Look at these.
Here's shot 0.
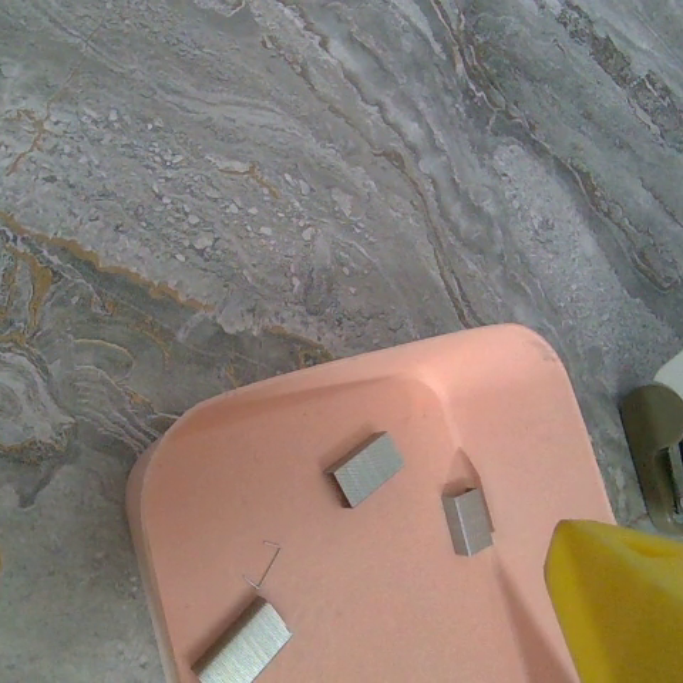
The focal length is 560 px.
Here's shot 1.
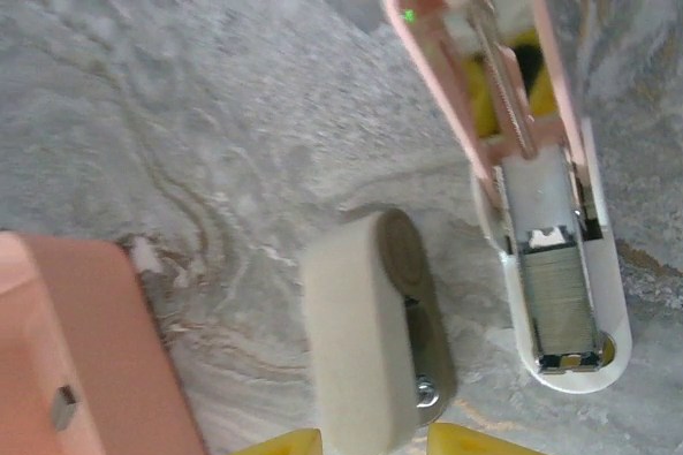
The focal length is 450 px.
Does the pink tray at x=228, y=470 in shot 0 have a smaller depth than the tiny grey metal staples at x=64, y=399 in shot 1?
yes
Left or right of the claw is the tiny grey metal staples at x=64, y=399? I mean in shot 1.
left
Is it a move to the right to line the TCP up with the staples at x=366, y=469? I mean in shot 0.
yes
